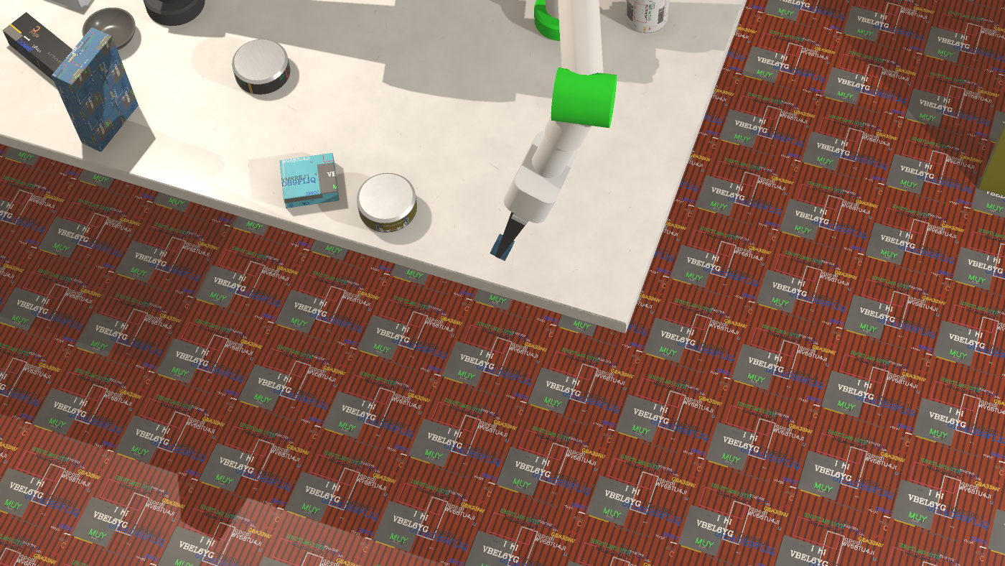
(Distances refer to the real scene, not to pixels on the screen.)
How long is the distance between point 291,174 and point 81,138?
0.33 m

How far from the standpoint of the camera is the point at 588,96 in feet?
6.12

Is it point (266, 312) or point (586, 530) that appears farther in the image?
point (266, 312)

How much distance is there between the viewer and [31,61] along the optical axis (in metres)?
2.46

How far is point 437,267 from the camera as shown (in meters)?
2.27

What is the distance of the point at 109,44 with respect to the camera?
2.28 meters

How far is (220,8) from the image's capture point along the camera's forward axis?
251.4 centimetres

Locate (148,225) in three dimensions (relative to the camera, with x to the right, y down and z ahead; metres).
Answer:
(-0.674, -0.109, 3.041)

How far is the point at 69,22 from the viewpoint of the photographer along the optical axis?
250.9 cm

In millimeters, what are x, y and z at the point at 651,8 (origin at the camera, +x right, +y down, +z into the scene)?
(225, -414, 2413)

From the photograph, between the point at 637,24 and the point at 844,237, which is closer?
the point at 637,24

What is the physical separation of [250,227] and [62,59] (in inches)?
26.65

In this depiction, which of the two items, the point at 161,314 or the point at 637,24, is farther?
the point at 161,314

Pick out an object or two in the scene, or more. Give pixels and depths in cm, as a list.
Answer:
- can (260, 67): 241.2 cm

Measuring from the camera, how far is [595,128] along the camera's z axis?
7.819 ft

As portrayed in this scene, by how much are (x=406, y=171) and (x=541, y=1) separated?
35.3cm

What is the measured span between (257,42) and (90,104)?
10.98 inches

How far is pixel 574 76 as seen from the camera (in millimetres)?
1873
